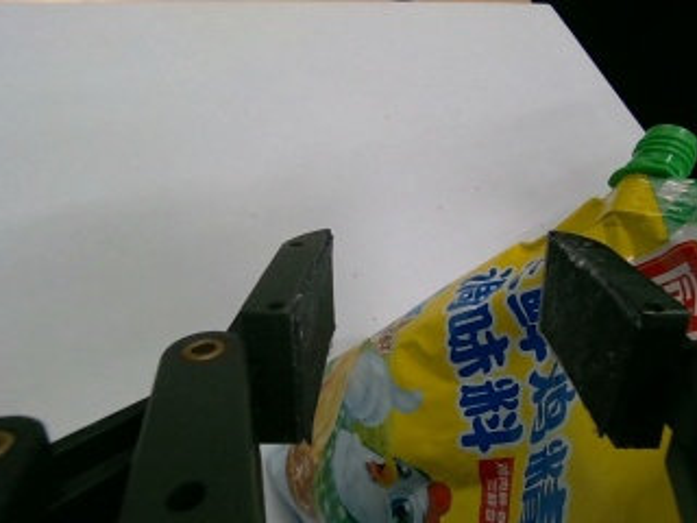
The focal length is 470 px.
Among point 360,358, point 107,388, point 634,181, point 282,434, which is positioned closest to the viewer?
point 282,434

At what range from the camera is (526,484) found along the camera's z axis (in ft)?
0.394

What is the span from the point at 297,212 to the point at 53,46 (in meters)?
0.156

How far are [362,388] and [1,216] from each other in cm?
17.7

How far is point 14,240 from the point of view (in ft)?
0.720

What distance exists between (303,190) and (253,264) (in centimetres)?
6.2

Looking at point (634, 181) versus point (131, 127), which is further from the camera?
point (131, 127)

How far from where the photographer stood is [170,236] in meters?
0.250

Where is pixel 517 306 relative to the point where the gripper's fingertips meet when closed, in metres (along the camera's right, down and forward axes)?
(0.032, 0.012, 0.032)

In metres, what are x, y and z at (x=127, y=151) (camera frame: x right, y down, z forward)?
(-0.116, -0.058, 0.260)

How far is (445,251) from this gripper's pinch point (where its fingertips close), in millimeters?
221

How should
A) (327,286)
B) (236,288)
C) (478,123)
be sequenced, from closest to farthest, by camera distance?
(327,286) < (236,288) < (478,123)

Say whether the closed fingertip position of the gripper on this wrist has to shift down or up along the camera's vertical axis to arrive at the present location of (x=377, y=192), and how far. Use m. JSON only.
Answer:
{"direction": "up", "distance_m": 0.049}

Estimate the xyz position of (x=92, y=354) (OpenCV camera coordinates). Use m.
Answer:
(-0.109, 0.040, 0.212)

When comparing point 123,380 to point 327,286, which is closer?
point 327,286

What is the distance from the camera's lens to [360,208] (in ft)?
1.017

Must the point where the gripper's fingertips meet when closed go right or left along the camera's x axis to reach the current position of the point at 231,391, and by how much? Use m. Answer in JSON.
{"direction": "left", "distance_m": 0.035}

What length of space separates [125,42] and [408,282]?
0.729ft

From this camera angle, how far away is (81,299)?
0.220m

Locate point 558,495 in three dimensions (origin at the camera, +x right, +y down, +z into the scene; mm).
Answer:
(48, 53, 103)

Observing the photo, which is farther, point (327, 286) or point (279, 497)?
point (279, 497)

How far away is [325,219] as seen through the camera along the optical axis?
0.294 m

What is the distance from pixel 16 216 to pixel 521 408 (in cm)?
22.7

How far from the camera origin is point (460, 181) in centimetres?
36.5

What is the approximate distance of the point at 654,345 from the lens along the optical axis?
2.56 inches

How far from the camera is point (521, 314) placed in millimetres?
141

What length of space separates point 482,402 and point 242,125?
0.746 feet
